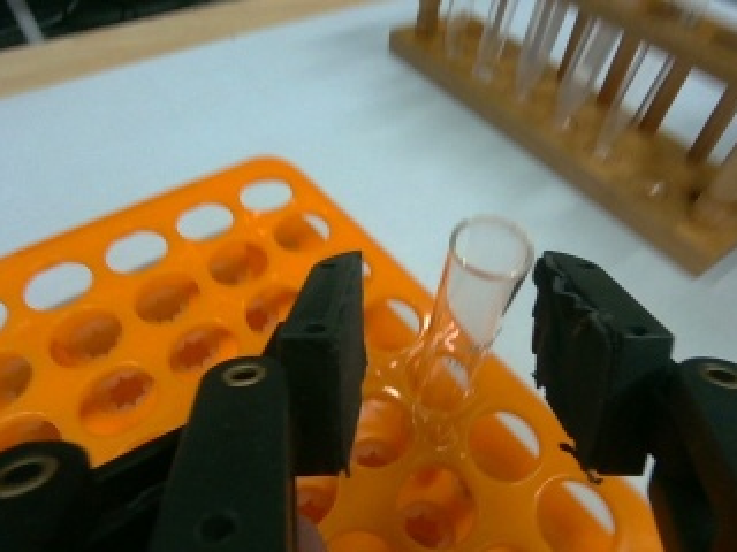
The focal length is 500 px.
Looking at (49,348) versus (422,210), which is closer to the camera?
(49,348)

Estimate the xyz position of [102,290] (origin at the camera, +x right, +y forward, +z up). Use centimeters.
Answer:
(-7.6, 14.8, -0.4)

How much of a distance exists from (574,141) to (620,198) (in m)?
0.043

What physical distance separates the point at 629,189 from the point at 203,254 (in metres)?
0.196

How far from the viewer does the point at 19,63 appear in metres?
0.351

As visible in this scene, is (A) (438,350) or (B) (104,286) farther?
(B) (104,286)

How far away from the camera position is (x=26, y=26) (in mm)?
1365

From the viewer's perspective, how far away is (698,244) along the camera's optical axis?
0.689 ft

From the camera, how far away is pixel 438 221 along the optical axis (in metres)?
0.237

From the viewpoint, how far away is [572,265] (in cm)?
9.2

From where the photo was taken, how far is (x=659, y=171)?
242mm

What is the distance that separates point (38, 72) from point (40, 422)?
1.022ft

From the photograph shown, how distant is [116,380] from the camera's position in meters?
0.133

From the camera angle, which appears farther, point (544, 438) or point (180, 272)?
point (180, 272)

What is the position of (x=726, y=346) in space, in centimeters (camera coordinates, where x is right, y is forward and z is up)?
(14.8, 19.5, -2.9)

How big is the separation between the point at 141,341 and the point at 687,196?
0.790 feet

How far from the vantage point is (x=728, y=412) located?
2.28 inches
